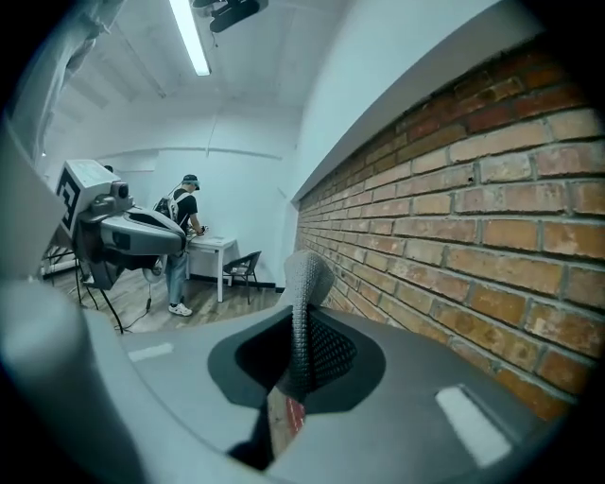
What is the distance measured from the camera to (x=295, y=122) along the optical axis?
2117 millimetres

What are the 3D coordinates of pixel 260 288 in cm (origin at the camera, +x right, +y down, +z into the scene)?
(-67.9, 84.7, 219.7)

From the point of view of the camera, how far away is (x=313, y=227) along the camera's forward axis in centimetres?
127.2

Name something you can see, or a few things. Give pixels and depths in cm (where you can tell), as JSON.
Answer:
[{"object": "dark chair", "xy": [244, 267], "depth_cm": 181.5}, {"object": "small white table", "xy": [213, 244], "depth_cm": 153.5}, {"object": "person", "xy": [187, 205]}, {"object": "long strip light", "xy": [191, 36]}]

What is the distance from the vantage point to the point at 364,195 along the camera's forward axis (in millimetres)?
566

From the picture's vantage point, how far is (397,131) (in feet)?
1.212

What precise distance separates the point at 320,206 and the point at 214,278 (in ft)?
6.677

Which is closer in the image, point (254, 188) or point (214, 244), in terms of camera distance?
point (214, 244)

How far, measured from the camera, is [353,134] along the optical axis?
1.534 ft

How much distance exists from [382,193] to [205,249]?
5.985ft

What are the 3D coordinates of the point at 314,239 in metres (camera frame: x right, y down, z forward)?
(0.104, 0.022, 1.191)

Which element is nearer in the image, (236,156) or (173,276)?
(173,276)

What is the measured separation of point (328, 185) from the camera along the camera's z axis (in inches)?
39.58

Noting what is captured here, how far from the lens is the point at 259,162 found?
6.768 ft

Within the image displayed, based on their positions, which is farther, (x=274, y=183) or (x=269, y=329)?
(x=274, y=183)

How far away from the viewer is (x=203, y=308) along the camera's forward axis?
1357 millimetres

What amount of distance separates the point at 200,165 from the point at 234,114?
109.3 cm

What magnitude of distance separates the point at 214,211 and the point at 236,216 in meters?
0.382
